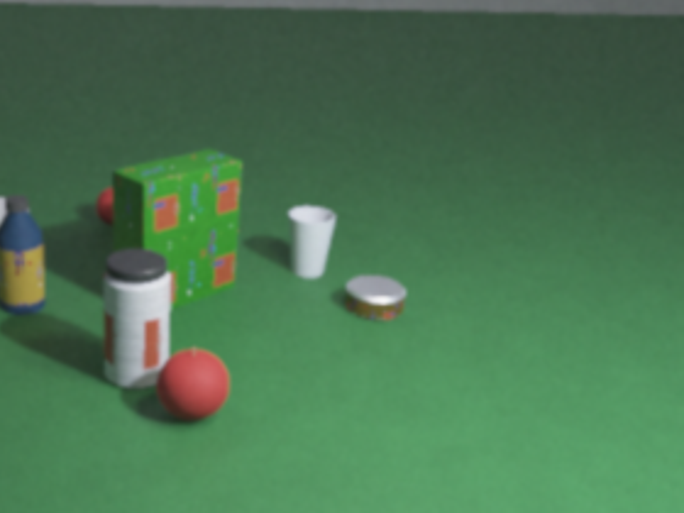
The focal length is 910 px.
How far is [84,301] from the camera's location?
4.094 ft

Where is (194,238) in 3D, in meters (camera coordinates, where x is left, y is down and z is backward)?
(0.204, -0.025, -1.243)

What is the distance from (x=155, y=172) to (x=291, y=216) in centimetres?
25.8

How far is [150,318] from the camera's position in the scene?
3.345 ft

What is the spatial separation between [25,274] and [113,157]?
2.363ft

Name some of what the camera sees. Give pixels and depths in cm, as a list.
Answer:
- bottle (20, 260): 116.3 cm
- can (374, 299): 127.4 cm
- cup (309, 240): 137.0 cm

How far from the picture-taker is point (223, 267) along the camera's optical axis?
4.295ft

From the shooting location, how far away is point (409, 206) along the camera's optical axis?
175.0cm

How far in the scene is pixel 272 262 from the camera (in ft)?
4.72

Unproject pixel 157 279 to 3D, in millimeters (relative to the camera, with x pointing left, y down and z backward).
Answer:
(208, 26, -1012)

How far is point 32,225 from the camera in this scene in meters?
1.17

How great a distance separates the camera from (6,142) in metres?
1.88

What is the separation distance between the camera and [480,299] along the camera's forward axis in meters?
1.39

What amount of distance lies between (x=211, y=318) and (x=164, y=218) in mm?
155
